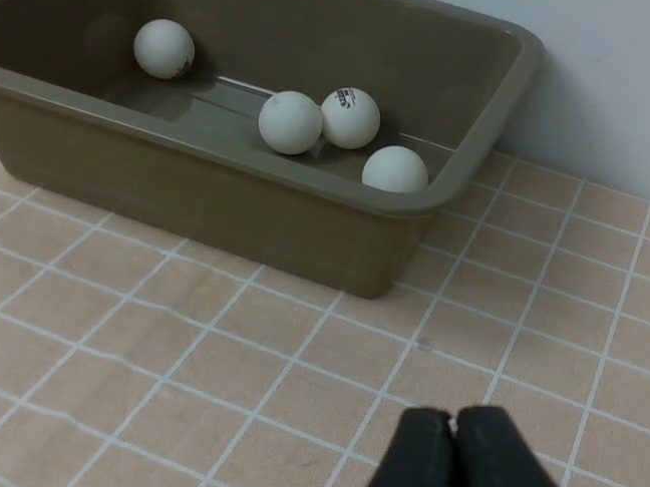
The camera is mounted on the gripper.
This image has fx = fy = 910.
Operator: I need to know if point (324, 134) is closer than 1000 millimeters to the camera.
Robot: Yes.
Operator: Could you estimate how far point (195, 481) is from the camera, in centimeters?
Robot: 39.9 centimeters.
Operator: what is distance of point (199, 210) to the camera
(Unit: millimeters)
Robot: 494 millimeters.
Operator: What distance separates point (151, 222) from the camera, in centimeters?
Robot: 52.5 centimeters.
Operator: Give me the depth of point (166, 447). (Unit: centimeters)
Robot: 41.2 centimeters.
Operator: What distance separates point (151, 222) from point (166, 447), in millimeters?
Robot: 154 millimeters.
